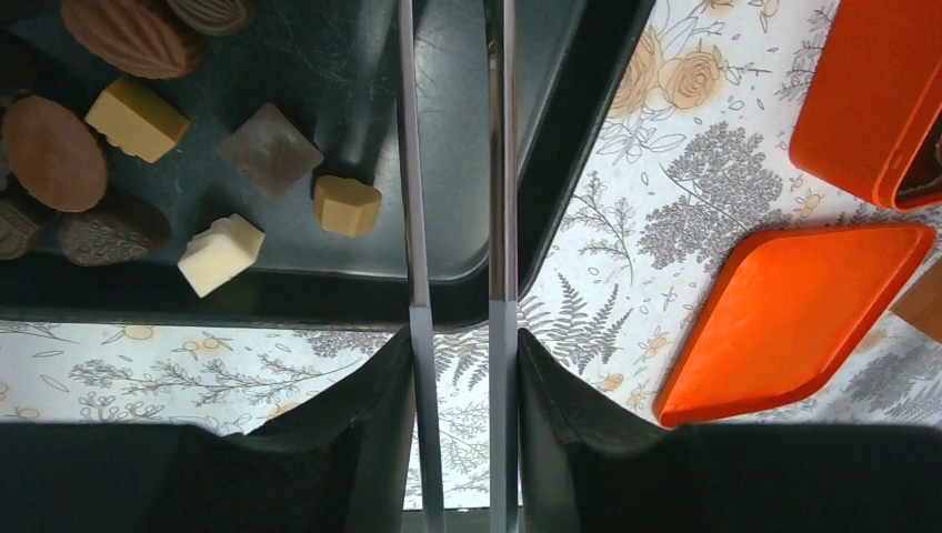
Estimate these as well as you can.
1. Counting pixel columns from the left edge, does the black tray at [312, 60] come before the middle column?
yes
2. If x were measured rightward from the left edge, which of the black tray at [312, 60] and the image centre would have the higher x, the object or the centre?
the centre
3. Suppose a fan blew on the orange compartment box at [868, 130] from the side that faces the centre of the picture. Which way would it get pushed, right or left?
right
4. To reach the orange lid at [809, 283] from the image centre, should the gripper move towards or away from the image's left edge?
away from
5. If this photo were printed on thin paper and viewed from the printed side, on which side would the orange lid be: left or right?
right
